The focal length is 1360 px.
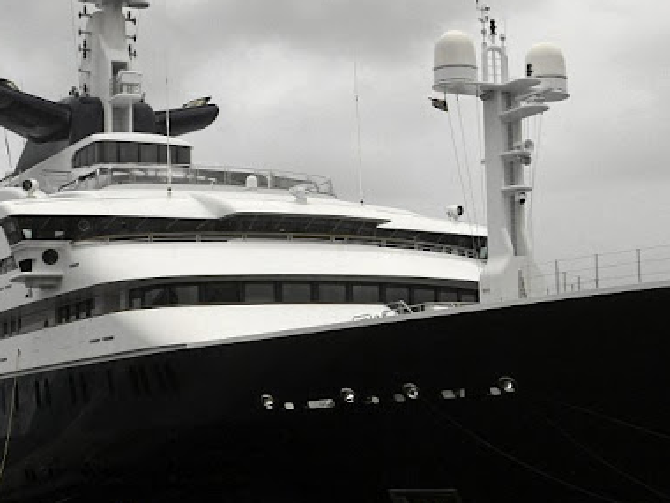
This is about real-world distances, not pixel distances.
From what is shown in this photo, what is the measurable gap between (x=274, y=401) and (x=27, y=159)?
78.4 ft

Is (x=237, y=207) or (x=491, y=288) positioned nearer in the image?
(x=491, y=288)

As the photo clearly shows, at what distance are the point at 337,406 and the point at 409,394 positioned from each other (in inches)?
65.8

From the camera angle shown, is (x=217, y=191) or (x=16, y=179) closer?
(x=217, y=191)

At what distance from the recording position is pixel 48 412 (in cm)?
3056

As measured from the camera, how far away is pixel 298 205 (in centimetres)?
3201

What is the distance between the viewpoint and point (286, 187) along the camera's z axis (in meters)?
37.5

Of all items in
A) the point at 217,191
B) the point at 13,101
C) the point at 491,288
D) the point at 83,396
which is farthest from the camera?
the point at 13,101

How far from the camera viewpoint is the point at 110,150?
3937 centimetres

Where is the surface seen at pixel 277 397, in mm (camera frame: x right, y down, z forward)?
(-1011, 2586, 24008)

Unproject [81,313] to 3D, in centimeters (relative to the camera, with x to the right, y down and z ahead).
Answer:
(-579, 141, 3120)

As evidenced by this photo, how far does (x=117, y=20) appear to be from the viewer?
4476cm

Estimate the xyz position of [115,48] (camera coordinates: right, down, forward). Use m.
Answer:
(-7.14, -6.60, 44.38)

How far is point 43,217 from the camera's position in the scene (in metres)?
30.6

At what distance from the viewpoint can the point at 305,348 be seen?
2316 cm

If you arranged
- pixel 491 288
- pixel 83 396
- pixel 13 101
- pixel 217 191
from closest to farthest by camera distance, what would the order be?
1. pixel 491 288
2. pixel 83 396
3. pixel 217 191
4. pixel 13 101

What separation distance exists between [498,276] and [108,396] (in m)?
9.11

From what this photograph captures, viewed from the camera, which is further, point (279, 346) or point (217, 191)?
point (217, 191)

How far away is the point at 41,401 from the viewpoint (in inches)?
1223

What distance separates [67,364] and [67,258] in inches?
97.3

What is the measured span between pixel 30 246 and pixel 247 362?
8.60 meters

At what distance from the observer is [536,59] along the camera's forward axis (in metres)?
24.2

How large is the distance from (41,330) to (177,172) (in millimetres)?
7762
